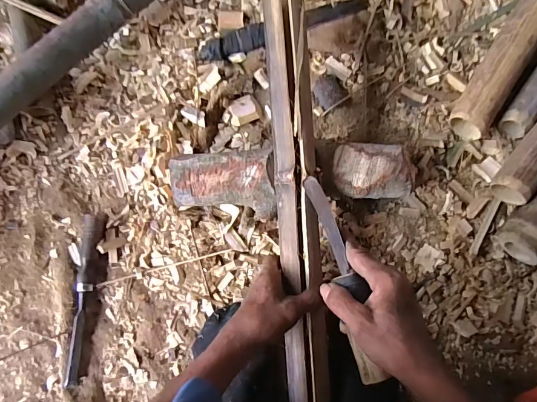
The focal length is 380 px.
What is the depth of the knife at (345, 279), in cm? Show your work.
Opposite edges: (313, 176), (372, 384)
Real size across the view ≈ 23.0 cm
Apparent size = √((372 - 313)² + (384 - 176)²) = 216 px
Distance = focal length × real size / apparent size = 380 × 23.0 / 216 = 40.5 cm
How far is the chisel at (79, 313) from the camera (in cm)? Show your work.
Opposite edges: (90, 217), (72, 389)
Real size across the view ≈ 25.0 cm
Apparent size = √((90 - 72)² + (389 - 217)²) = 173 px
Distance = focal length × real size / apparent size = 380 × 25.0 / 173 = 54.9 cm
